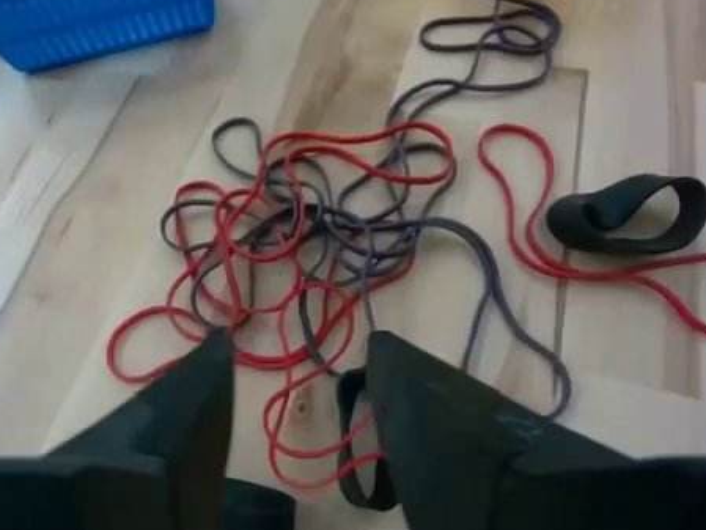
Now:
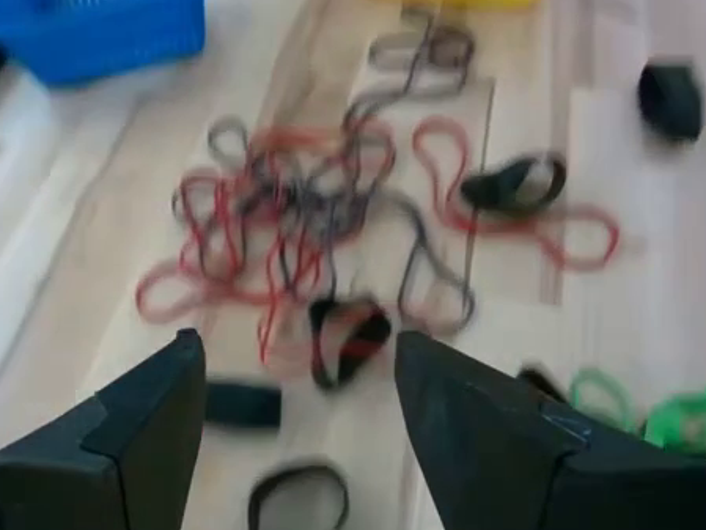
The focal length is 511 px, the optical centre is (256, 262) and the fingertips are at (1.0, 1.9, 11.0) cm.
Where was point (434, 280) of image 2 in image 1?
[512, 347]
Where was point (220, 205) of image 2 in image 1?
[224, 228]
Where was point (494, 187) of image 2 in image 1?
[594, 217]
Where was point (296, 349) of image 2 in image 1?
[317, 441]
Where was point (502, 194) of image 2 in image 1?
[606, 226]
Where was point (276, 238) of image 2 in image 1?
[295, 278]
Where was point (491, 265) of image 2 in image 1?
[593, 328]
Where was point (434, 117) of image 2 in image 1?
[508, 119]
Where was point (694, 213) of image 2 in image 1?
out of view
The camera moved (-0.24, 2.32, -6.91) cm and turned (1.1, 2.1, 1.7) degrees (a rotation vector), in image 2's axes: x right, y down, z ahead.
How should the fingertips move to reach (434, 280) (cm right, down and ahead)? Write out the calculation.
In image 1: (512, 347)
Lens distortion: small
With the camera's turn undone = (512, 347) rotated by (-1.1, -2.1, -1.7) degrees = (492, 348)
Disparity in y = 348 - 280 = 68 px
Pixels from centre = 348 - 262 = 86 px
Depth = (focal length * move down - pixels from centre * move ahead) / disparity = (511 * 2.32 - 86 * (-6.91)) / 68 = (1185.52 - (-594.26)) / 68 = 1779.78 / 68 = 26.2 cm
Right of the camera = (x - centre x) * depth / focal length = (434 - 256) * 26.2 / 511 = 9.1 cm
Down from the camera = (y - centre y) * depth / focal length = (280 - 262) * 26.2 / 511 = 0.9 cm
Offset = (right, down, depth) - fingertips = (9.1, 0.9, 26.2) - (1.0, 1.9, 11.0) = (8.1, -1.0, 15.2) cm
Between the fingers? no
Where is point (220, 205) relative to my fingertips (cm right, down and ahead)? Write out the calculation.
In image 1: (224, 228)
Lens distortion: small
With the camera's turn undone = (224, 228) rotated by (-1.1, -2.1, -1.7) degrees = (204, 239)
Disparity in y = 239 - 205 = 34 px
Pixels from centre = 239 - 262 = -23 px
Depth = (focal length * move down - pixels from centre * move ahead) / disparity = (511 * 2.32 - (-23) * (-6.91)) / 34 = (1185.52 - 158.93) / 34 = 1026.59 / 34 = 30.2 cm
Right of the camera = (x - centre x) * depth / focal length = (220 - 256) * 30.2 / 511 = -2.1 cm
Down from the camera = (y - centre y) * depth / focal length = (205 - 262) * 30.2 / 511 = -3.4 cm
Offset = (right, down, depth) - fingertips = (-2.1, -3.4, 30.2) - (1.0, 1.9, 11.0) = (-3.1, -5.3, 19.2) cm
Between the fingers? no
